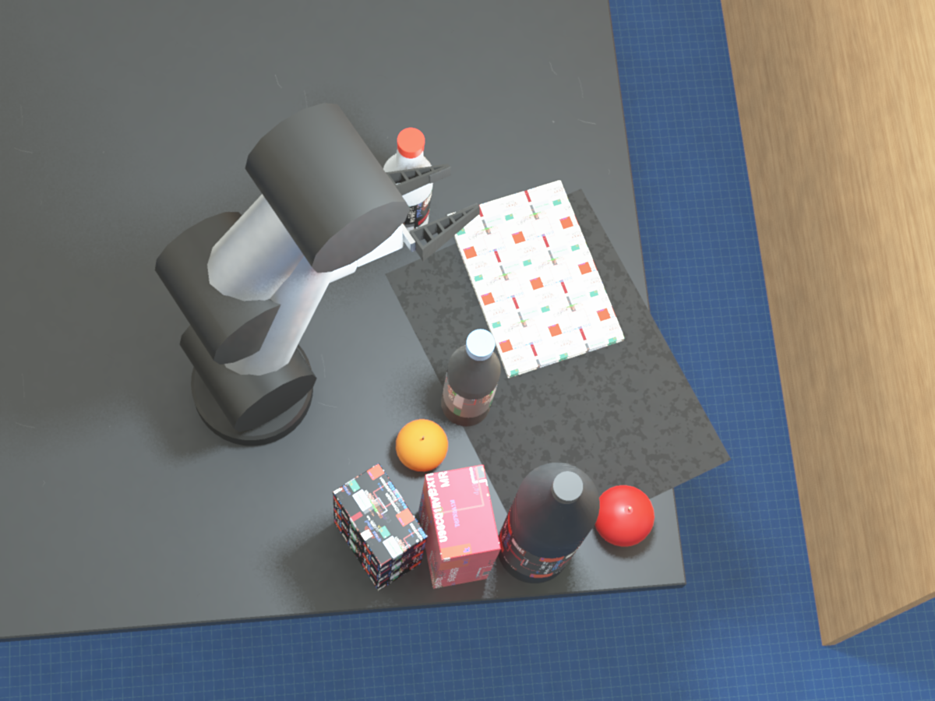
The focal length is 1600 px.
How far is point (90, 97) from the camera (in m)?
2.04
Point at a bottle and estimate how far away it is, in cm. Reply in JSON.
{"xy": [548, 522], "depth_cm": 164.4}
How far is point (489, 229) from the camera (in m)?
2.01
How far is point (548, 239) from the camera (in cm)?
201.1
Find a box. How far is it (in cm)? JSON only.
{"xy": [379, 526], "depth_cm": 173.0}
